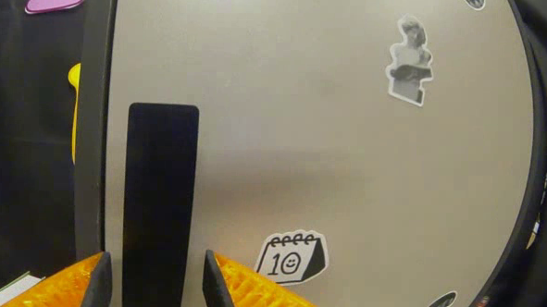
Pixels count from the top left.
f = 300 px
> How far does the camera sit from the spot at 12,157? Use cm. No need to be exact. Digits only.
52
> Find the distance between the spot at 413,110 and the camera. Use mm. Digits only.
181
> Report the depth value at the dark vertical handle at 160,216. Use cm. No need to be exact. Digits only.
15
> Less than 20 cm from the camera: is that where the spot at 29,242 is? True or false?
false
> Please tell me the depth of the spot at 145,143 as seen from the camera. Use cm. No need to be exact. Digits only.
14
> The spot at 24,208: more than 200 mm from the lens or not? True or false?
true
